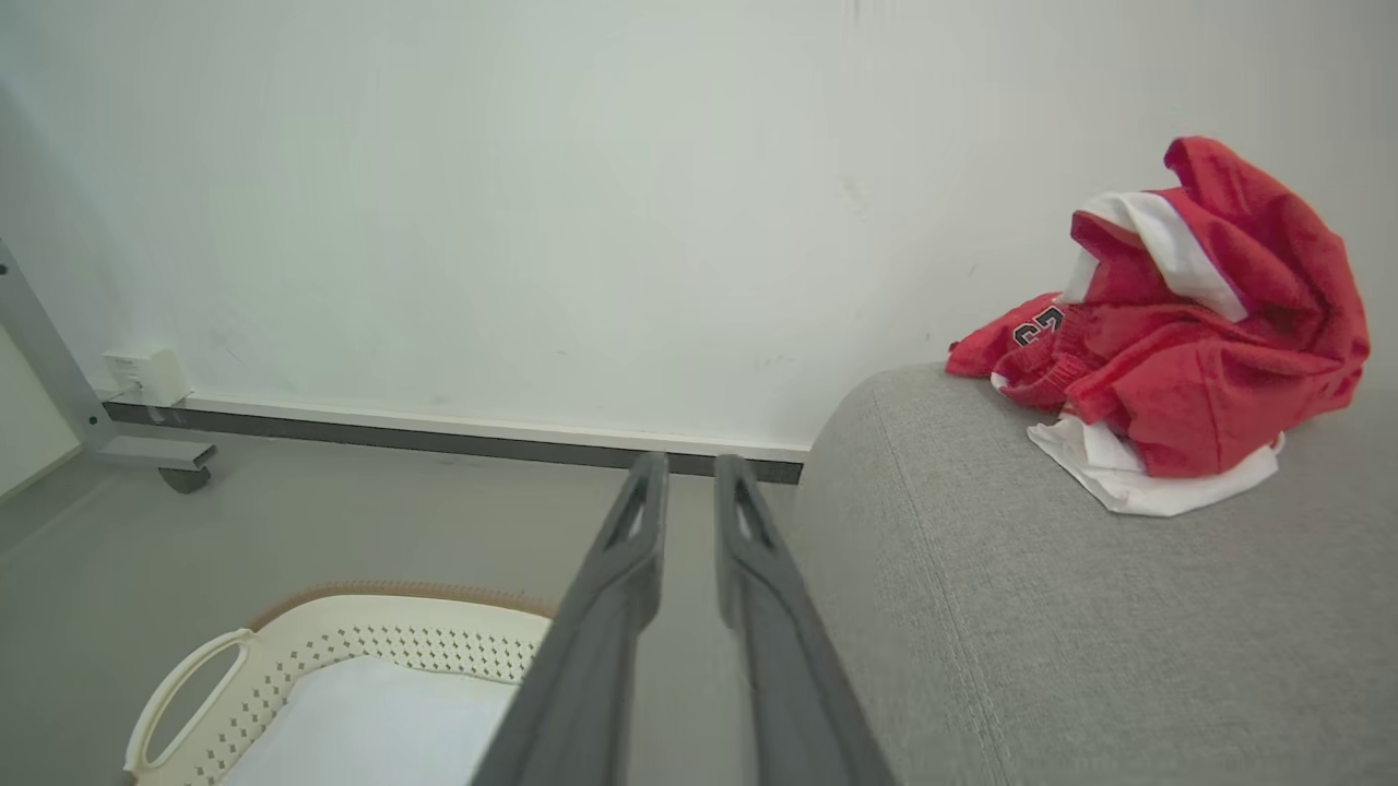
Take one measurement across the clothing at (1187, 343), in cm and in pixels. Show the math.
Actual size: about 14.5 cm
Edge pixels: (1070, 234), (1283, 433)
Size in the image = sqrt((1283 - 1070)^2 + (433 - 234)^2) = 291 px
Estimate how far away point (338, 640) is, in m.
0.49
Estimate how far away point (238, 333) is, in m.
0.79
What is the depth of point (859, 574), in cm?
32.2
